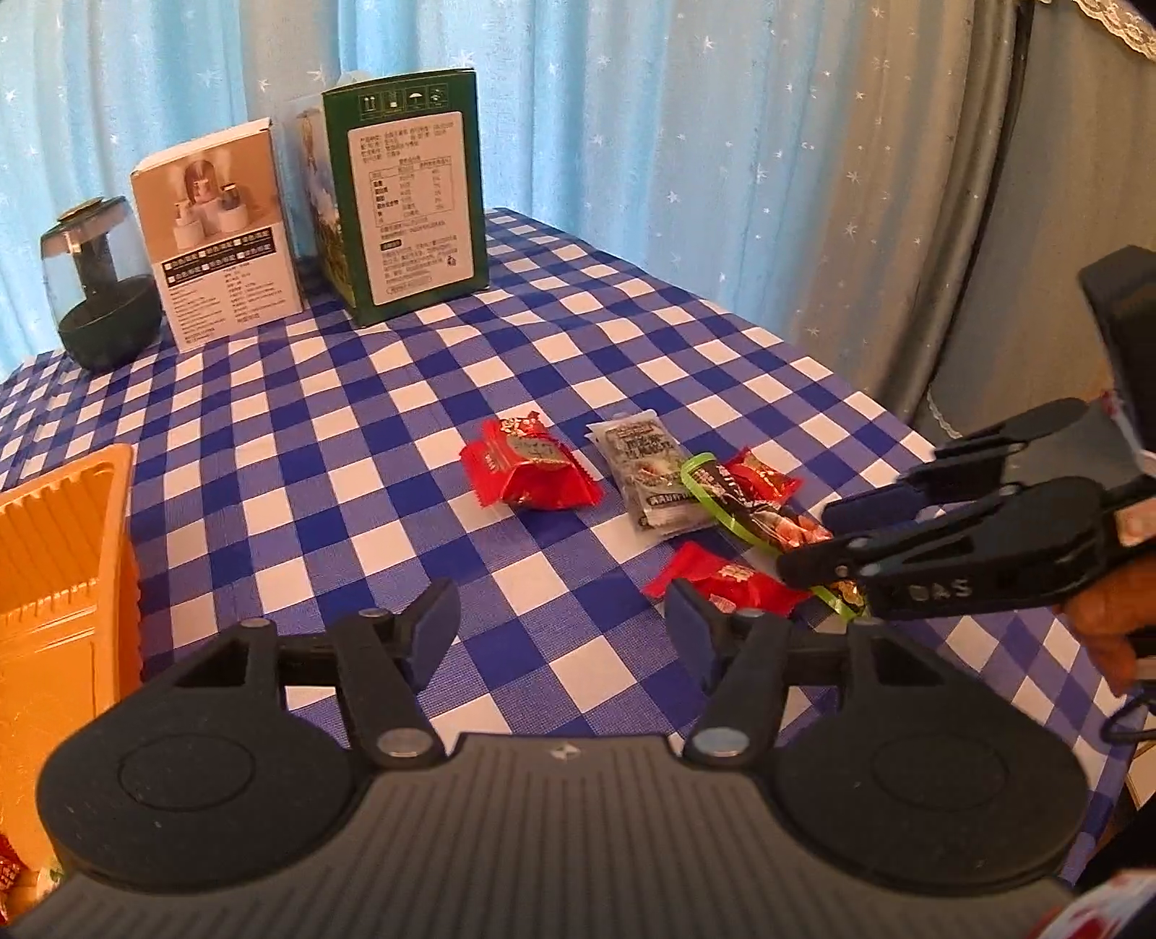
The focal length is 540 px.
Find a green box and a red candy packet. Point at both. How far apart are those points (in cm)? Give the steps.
Green box: pixel (391, 151), depth ≈ 35.0 cm
Red candy packet: pixel (519, 467), depth ≈ 25.7 cm
Gap in the image plane ≈ 26.3 cm
Depth gap = 35.0 - 25.7 = 9.3 cm
Total distance = √(gap in the image plane² + depth gap²) = √(26.3² + 9.3²) = 27.9 cm
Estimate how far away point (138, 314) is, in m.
0.395
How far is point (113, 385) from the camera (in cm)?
37.5
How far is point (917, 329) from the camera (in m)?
1.018
